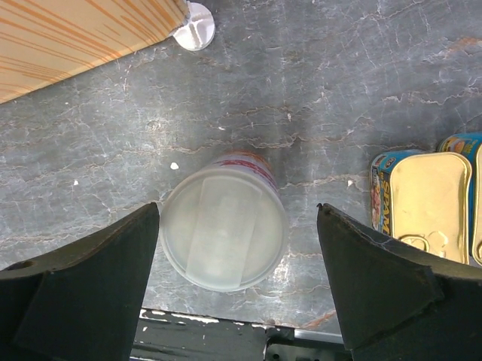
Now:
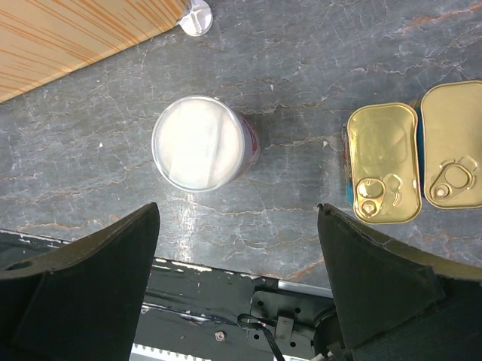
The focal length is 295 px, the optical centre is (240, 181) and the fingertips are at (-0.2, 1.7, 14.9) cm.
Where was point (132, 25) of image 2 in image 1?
[113, 40]
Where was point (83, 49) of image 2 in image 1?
[46, 69]
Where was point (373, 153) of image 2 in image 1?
[417, 207]
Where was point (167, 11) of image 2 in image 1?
[159, 23]
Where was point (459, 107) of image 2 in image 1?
out of view
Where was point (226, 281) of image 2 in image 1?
[235, 332]
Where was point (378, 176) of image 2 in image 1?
[421, 233]
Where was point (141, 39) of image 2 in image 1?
[123, 53]
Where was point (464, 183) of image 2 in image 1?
out of view
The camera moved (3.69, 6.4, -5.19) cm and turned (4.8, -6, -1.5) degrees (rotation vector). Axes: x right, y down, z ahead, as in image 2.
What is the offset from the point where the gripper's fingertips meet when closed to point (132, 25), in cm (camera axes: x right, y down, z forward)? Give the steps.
Same point in image 1: (113, 40)
Lens distortion: small
With the camera's turn undone = (113, 40) rotated by (-4.8, 6, 1.5) degrees = (155, 71)
Shift in y = 71 - 25 = 46 px
Pixels from centre = 71 - 181 = -110 px
Depth = (focal length * move down - pixels from centre * move ahead) / shift = (295 * 6.4 - (-110) * (-5.19)) / 46 = (1888 - 570.9) / 46 = 1317.1 / 46 = 28.6 cm
Right of the camera: about -10.6 cm
Down from the camera: about -15.3 cm
From the fingertips = (right, down, depth) - fingertips = (-10.6, -15.3, 28.6) - (-0.2, 1.7, 14.9) = (-10.4, -17.0, 13.7) cm
Between the fingers? no
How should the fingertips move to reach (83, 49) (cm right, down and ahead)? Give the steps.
Same point in image 1: (46, 69)
Lens distortion: small
With the camera's turn undone = (46, 69) rotated by (-4.8, 6, 1.5) degrees = (94, 98)
Shift in y = 98 - 49 = 49 px
Pixels from centre = 98 - 181 = -83 px
Depth = (focal length * move down - pixels from centre * move ahead) / shift = (295 * 6.4 - (-83) * (-5.19)) / 49 = (1888 - 430.77) / 49 = 1457.23 / 49 = 29.7 cm
Right of the camera: about -16.0 cm
Down from the camera: about -13.6 cm
From the fingertips = (right, down, depth) - fingertips = (-16.0, -13.6, 29.7) - (-0.2, 1.7, 14.9) = (-15.8, -15.3, 14.8) cm
Between the fingers? no
